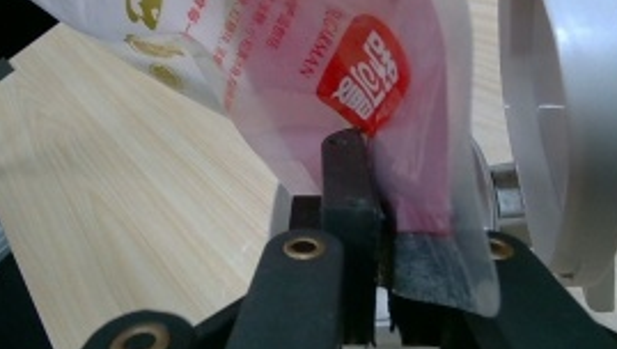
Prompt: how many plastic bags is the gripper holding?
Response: the gripper is holding one plastic bag.

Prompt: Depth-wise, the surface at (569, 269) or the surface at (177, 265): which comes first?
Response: surface at (569, 269)

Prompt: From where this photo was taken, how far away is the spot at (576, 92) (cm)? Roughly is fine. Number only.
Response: 8

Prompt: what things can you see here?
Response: a printed plastic bag, black gripper fingers, a light wood surface, a round white object

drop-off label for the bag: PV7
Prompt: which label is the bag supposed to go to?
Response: the bag should go to PV7.

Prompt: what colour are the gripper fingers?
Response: black

